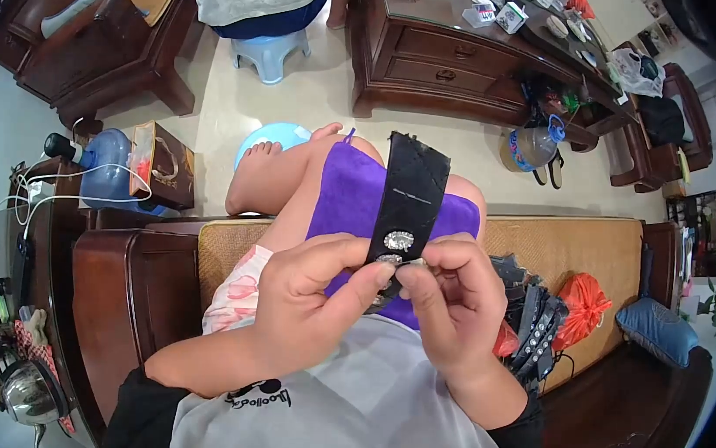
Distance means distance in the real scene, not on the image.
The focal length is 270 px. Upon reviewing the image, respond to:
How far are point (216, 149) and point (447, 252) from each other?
1.014 metres

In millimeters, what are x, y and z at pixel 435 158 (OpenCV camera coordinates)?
(42, -36, 140)

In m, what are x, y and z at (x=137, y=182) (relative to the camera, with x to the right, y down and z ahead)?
(-0.643, -0.128, 0.582)

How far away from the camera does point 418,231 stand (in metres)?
0.157

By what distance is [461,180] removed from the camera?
0.457 m

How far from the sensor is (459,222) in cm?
41.4

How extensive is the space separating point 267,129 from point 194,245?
0.414 m

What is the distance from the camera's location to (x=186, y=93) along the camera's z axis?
2.615ft

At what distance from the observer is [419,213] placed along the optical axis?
0.152m

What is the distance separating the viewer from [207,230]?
0.495m

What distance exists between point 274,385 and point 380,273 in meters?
0.144

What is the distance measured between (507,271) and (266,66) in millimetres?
1078

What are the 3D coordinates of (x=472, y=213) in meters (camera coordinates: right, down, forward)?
(0.187, -0.018, 0.411)

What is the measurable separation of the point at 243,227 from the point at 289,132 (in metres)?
0.357

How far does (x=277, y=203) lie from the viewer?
1.503ft

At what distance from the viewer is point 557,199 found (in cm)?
112.9

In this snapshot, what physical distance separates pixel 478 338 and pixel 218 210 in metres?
0.987

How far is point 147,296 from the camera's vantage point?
292 mm
